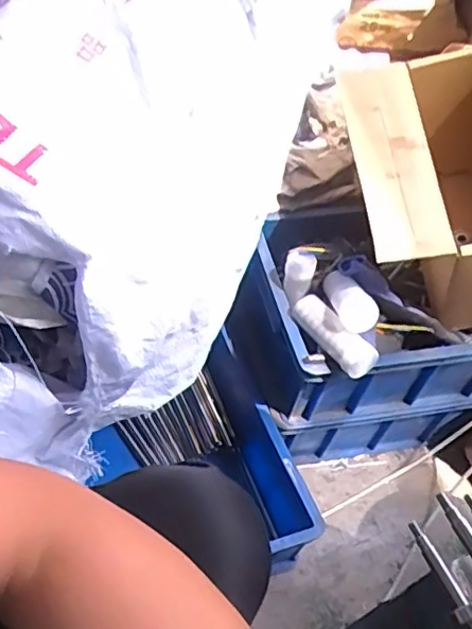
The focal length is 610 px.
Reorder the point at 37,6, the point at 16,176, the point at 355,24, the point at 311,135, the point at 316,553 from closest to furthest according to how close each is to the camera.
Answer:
the point at 16,176 < the point at 37,6 < the point at 316,553 < the point at 311,135 < the point at 355,24

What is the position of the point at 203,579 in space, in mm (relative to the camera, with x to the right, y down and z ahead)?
(-20, 159, 347)

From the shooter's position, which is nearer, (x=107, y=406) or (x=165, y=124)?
(x=107, y=406)

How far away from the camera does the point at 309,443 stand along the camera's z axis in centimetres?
99.8

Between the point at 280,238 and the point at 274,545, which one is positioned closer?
the point at 274,545

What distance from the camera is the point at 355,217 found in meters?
1.016

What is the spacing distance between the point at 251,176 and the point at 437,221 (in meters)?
0.248

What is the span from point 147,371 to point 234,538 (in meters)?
0.302

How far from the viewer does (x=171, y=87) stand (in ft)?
2.664

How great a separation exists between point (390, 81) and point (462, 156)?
21.8 cm

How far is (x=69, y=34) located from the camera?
26.17 inches

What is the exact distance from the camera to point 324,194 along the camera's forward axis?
99.9 cm

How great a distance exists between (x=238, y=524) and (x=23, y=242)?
0.323 m

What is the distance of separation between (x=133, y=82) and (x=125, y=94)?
19mm

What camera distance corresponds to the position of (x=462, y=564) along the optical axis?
47.3 centimetres

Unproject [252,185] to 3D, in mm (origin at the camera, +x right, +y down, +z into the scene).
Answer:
(20, -171, 853)

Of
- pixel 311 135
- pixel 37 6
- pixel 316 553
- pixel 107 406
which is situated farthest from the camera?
pixel 311 135

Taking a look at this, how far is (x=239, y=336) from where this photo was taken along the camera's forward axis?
3.155ft

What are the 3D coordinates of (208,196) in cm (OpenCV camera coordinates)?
(-3.8, -14.8, 80.5)

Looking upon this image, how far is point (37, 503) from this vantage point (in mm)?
325

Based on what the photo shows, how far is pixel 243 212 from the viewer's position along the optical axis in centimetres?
81.7

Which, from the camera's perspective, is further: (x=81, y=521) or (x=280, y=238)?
(x=280, y=238)

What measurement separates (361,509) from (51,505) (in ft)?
2.450
